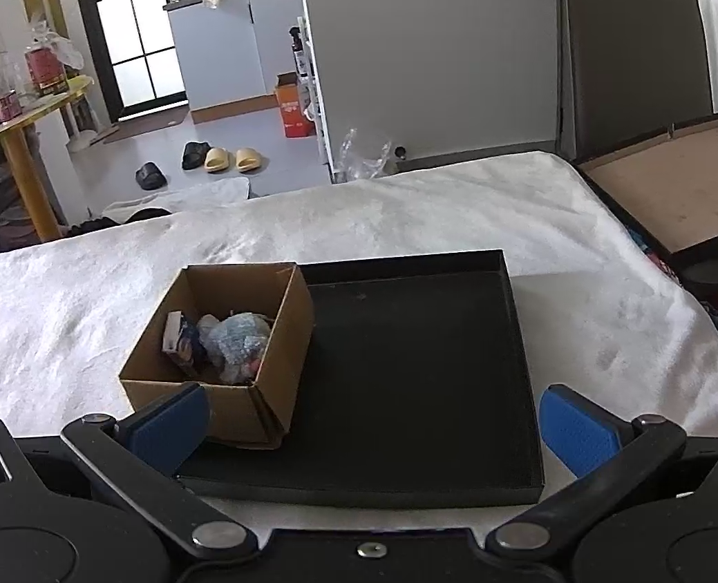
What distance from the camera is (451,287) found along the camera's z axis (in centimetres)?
61.5

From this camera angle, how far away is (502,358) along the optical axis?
51.3 centimetres

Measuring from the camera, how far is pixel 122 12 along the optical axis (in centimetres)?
260.3

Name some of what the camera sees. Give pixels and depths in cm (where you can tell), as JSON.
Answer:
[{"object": "tray", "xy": [427, 380], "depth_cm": 51.0}, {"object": "box", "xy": [219, 380]}, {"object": "plush toy", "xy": [238, 339], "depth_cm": 48.6}]

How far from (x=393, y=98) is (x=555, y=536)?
5.662ft

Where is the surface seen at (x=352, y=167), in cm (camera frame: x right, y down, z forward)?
(-2.4, -41.3, 168.6)

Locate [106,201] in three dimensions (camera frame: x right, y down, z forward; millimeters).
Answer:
(-1124, -386, 2069)

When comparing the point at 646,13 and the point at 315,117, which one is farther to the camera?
the point at 315,117

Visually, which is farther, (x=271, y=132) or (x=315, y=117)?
(x=271, y=132)

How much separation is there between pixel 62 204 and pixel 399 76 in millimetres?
1331

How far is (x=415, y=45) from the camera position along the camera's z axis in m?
1.54

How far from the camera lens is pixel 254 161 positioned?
202.2 cm

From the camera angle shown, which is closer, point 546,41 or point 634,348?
point 634,348

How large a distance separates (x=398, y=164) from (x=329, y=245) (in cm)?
104.8

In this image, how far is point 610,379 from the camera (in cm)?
46.0

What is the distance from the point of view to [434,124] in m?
1.71

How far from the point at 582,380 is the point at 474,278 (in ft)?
0.66

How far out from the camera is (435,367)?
0.52 meters
